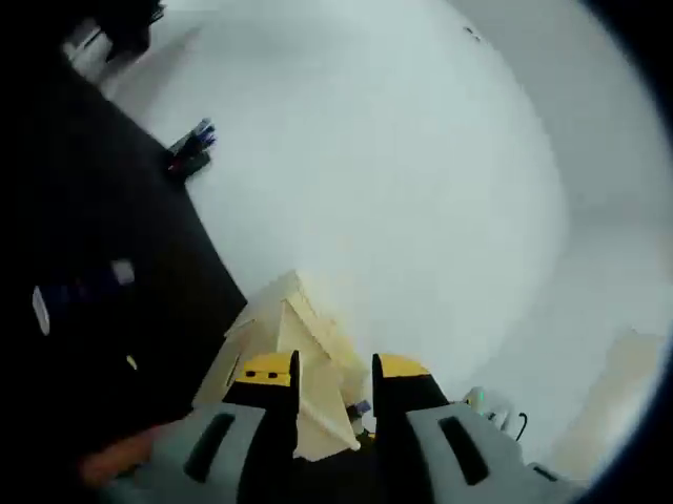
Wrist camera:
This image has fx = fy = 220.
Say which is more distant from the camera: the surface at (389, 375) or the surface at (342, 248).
The surface at (342, 248)
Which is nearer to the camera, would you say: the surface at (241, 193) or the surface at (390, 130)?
The surface at (241, 193)
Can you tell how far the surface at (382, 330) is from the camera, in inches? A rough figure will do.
23 in
